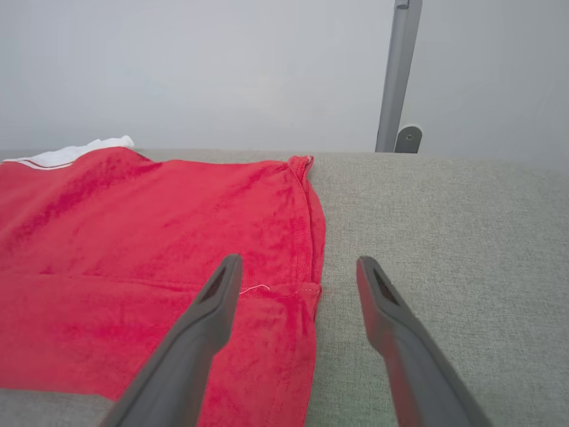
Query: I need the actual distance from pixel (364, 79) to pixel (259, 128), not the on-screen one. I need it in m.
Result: 0.200 metres
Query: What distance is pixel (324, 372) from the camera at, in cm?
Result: 17.4 centimetres
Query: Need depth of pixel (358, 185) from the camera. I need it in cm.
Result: 29.3 centimetres
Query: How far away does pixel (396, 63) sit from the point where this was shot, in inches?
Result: 18.7 inches
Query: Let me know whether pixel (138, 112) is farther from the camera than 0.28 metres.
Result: yes
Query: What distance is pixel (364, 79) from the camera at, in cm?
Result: 45.3 centimetres
